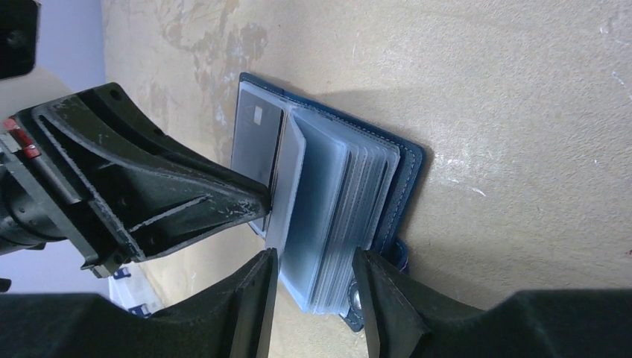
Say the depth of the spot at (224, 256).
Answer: Looking through the camera, the spot at (224, 256) is about 294 mm away.
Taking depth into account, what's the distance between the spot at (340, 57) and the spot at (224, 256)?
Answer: distance from the spot at (340, 57) to the spot at (224, 256) is roughly 209 mm
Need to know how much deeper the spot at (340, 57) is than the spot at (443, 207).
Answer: Seen from the camera, the spot at (340, 57) lies further off than the spot at (443, 207) by about 35 mm.
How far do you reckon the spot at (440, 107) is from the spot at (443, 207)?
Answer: As the crow flies, the spot at (440, 107) to the spot at (443, 207) is 41 mm.
